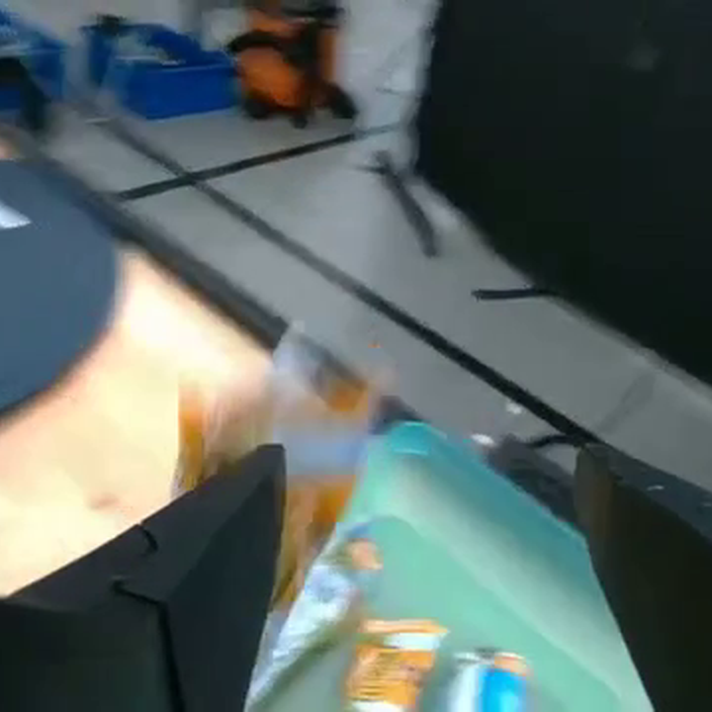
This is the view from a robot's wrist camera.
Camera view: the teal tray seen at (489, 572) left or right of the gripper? I'd say right.
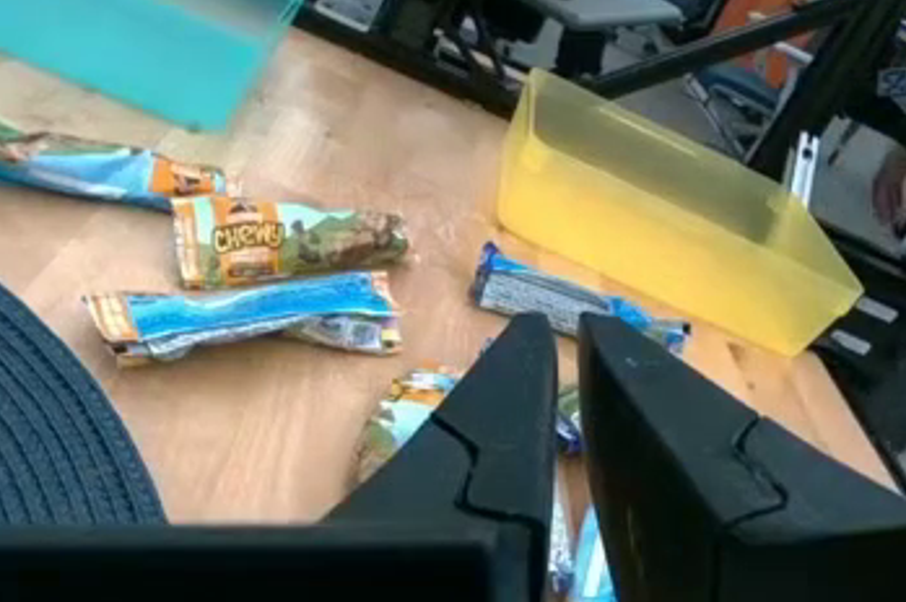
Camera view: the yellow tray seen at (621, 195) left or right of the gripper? I'd say right.
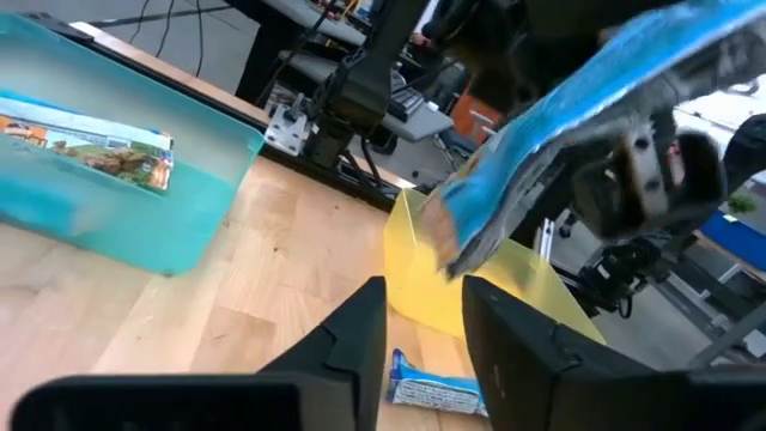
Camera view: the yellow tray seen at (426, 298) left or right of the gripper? I'd say right.
